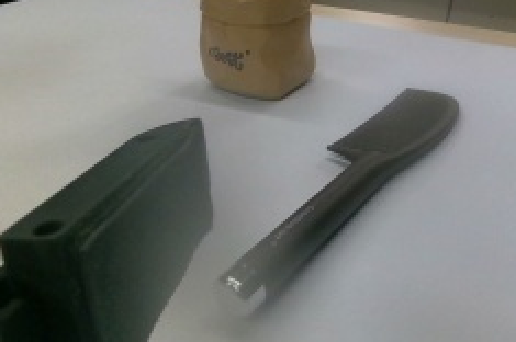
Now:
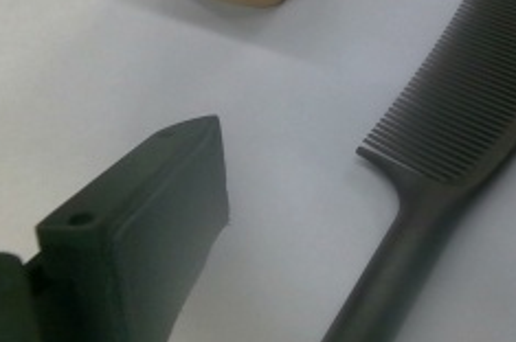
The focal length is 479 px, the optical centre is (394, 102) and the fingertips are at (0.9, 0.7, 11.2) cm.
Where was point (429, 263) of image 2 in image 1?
[367, 190]
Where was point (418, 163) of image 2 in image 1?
[363, 147]
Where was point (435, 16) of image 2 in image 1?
[378, 104]
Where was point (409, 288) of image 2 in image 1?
[354, 196]
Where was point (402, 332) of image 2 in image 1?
[347, 228]
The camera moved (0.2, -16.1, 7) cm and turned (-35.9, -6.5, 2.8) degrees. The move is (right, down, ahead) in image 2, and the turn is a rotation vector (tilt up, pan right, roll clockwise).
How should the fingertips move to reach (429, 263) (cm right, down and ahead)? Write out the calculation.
In image 1: (367, 190)
Lens distortion: small
Without the rotation = (367, 190) rotated by (35.9, 6.5, -2.8) degrees = (420, -127)
Disparity in y = -127 − 263 = -390 px
Pixels from centre = -127 − 102 = -229 px
Depth = (focal length × move down − pixels from centre × move ahead) / disparity = (479 × (-16.1) − (-229) × 7) / (-390) = (-7711.9 − (-1603)) / (-390) = -6108.9 / (-390) = 15.7 cm
Right of the camera = (x − centre x) × depth / focal length = (429 − 394) × 15.7 / 479 = 1.1 cm
Down from the camera = (y − centre y) × depth / focal length = (263 − 102) × 15.7 / 479 = 5.3 cm
Offset = (right, down, depth) − fingertips = (1.1, 5.3, 15.7) − (0.9, 0.7, 11.2) = (0.2, 4.6, 4.5) cm
Is that point where the fingertips would close? no
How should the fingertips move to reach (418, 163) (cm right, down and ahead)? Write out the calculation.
In image 1: (363, 147)
Lens distortion: small
Without the rotation = (363, 147) rotated by (35.9, 6.5, -2.8) degrees = (413, -180)
Disparity in y = -180 − 163 = -343 px
Pixels from centre = -180 − 102 = -282 px
Depth = (focal length × move down − pixels from centre × move ahead) / disparity = (479 × (-16.1) − (-282) × 7) / (-343) = (-7711.9 − (-1974)) / (-343) = -5737.9 / (-343) = 16.7 cm
Right of the camera = (x − centre x) × depth / focal length = (418 − 394) × 16.7 / 479 = 0.8 cm
Down from the camera = (y − centre y) × depth / focal length = (163 − 102) × 16.7 / 479 = 2.1 cm
Offset = (right, down, depth) − fingertips = (0.8, 2.1, 16.7) − (0.9, 0.7, 11.2) = (-0.1, 1.4, 5.5) cm
Is that point where the fingertips would close? no
